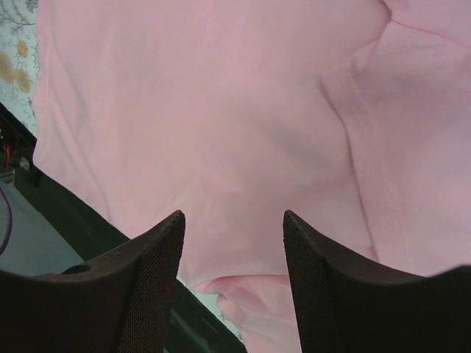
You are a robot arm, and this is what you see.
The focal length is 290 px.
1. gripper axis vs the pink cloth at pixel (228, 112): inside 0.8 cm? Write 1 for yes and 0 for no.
0
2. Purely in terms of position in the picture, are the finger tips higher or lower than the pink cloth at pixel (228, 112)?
lower
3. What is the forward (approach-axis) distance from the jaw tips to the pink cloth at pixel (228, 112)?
11.2 cm
